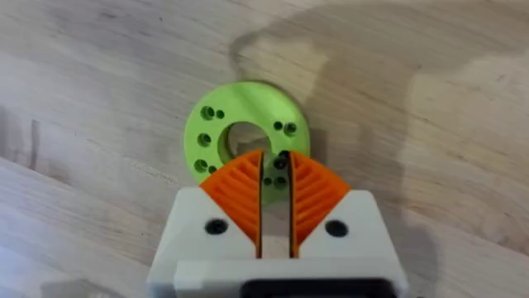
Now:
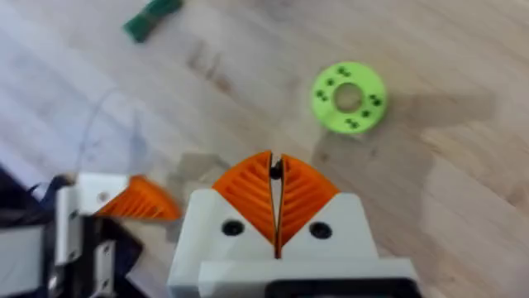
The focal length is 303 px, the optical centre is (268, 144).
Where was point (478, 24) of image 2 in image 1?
out of view
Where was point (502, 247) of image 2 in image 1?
out of view
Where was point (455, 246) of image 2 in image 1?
out of view
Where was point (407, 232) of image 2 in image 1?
out of view
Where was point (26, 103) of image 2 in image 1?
out of view
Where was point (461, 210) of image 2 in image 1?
[476, 287]
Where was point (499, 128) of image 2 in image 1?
[511, 151]
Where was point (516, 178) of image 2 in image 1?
out of view
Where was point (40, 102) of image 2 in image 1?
out of view
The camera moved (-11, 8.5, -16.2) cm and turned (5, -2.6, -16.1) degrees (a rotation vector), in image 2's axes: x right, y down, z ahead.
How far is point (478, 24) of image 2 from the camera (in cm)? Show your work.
In image 1: out of view, so can't triangulate
Estimated depth ≈ 34.4 cm
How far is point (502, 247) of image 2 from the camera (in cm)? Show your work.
In image 1: out of view, so can't triangulate
Estimated depth ≈ 36.2 cm
